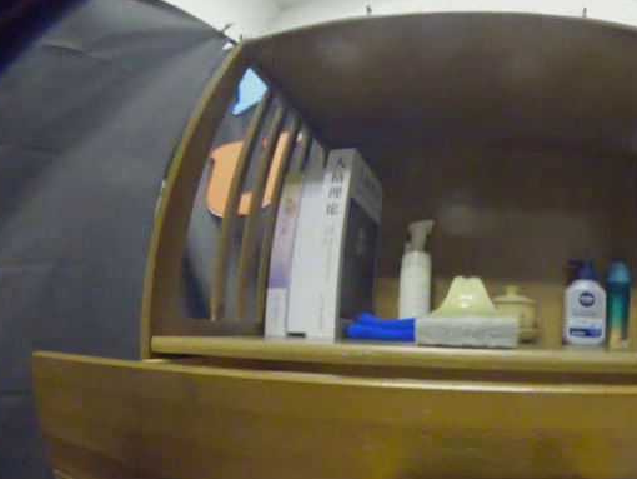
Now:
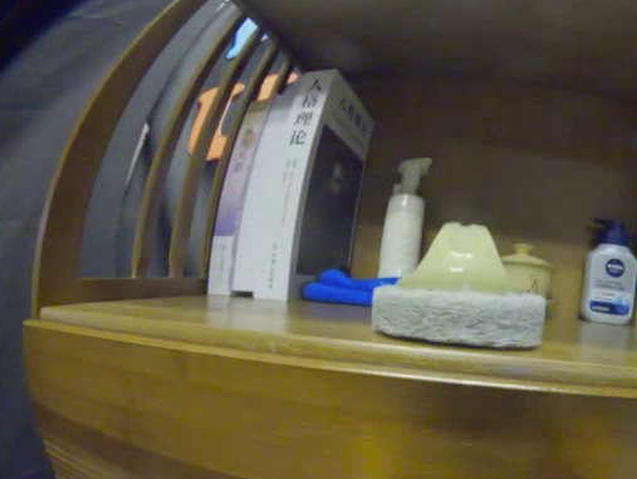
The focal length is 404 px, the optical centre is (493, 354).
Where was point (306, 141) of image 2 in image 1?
[339, 212]
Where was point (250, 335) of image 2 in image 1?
[346, 350]
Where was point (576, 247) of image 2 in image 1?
[555, 285]
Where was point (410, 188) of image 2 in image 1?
[418, 245]
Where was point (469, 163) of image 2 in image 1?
[464, 221]
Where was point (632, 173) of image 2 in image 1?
[597, 218]
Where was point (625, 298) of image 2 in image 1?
[597, 323]
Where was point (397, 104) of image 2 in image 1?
[401, 172]
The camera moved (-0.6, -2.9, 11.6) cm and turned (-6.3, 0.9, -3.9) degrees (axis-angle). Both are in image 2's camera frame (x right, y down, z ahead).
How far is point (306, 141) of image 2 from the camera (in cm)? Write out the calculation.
Same point in image 1: (339, 212)
Lens distortion: too large to triangulate
Depth by eye ≈ 28.8 cm
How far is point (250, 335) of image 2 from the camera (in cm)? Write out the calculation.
Same point in image 1: (346, 350)
Lens distortion: too large to triangulate
Depth by eye ≈ 13.4 cm
